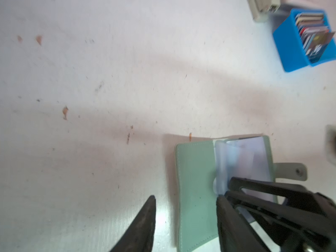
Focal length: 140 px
For a straight-on approach to the credit cards seen at (311, 37), shift the end effector 21 cm right and 10 cm up.
For the TCP to aim directly at the blue tray seen at (286, 48), the required in-plane correction is 18 cm right and 9 cm up.
Looking down the gripper's axis, the fingertips are behind the blue tray seen at (286, 48) by 21 cm.
